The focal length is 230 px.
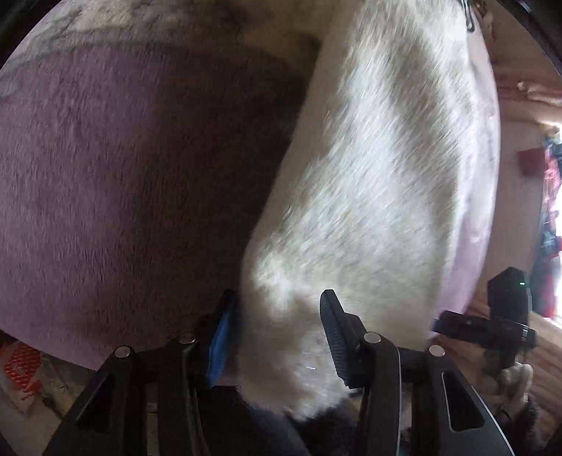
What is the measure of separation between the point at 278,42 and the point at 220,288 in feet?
0.61

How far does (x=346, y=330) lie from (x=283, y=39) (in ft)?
0.61

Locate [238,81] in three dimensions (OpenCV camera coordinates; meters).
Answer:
(-0.027, -0.095, 0.124)

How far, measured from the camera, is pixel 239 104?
0.425ft

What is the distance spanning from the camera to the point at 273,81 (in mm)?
134

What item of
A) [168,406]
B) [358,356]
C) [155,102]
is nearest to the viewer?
[168,406]

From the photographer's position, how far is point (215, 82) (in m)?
0.12

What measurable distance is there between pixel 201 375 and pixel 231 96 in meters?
0.15

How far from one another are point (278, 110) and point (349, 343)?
0.14 m

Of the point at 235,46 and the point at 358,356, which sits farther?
the point at 235,46

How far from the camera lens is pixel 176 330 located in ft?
0.49

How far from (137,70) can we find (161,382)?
157 millimetres

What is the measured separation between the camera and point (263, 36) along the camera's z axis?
0.395ft

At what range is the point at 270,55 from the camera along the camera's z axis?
127 mm

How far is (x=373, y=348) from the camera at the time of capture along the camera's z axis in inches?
2.63

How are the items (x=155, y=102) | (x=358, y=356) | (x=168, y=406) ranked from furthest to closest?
(x=155, y=102) → (x=358, y=356) → (x=168, y=406)

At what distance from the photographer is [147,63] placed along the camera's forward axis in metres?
0.09

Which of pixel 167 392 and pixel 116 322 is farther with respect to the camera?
pixel 116 322

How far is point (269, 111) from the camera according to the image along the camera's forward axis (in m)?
0.14

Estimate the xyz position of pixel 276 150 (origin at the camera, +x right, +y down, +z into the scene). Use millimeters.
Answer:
(-3, -52, 149)

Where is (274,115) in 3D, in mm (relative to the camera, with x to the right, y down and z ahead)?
(-4, -76, 141)

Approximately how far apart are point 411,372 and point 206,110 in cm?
16.5

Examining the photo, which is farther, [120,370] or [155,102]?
[155,102]
